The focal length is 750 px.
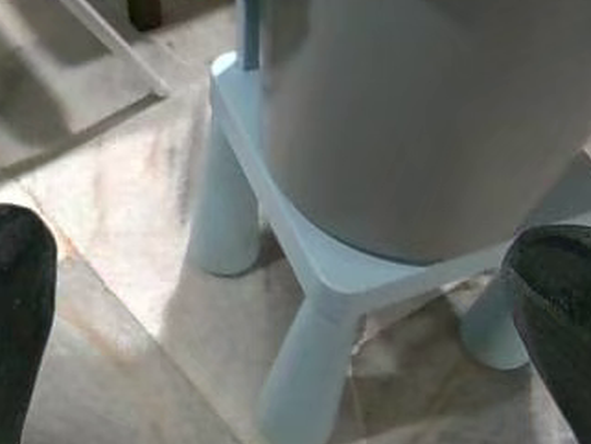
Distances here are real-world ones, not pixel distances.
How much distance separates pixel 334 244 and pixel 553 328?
0.54 m

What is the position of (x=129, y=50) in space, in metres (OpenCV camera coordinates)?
(-0.227, -0.234, 1.017)

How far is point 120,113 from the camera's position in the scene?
109.3cm

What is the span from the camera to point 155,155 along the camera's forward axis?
41.43 inches

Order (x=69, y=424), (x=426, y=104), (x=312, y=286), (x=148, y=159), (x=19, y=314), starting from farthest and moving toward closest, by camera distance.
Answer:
1. (x=148, y=159)
2. (x=69, y=424)
3. (x=312, y=286)
4. (x=426, y=104)
5. (x=19, y=314)

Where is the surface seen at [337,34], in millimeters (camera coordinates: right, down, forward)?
(25, -114, 458)

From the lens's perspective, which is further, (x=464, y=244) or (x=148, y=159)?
(x=148, y=159)

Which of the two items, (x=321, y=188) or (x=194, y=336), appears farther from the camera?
(x=194, y=336)

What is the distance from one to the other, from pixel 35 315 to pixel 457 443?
83.9 centimetres

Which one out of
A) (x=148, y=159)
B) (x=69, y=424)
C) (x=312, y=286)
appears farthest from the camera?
(x=148, y=159)

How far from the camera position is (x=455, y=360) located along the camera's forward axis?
3.051 feet

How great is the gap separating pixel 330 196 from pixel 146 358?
0.39m

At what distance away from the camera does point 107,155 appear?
3.417 feet

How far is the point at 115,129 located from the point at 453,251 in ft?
2.02

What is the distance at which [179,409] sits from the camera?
84.3 centimetres

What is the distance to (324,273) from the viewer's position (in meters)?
0.63

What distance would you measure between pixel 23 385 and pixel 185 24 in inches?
47.02

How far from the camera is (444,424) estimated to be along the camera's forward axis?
87.9 centimetres

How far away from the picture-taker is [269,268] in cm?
96.2

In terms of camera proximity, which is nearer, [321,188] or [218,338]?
[321,188]

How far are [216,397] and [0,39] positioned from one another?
68.0 centimetres

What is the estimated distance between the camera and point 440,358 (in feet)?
3.05

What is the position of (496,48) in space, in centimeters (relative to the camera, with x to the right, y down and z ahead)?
(10.7, -9.3, 40.8)
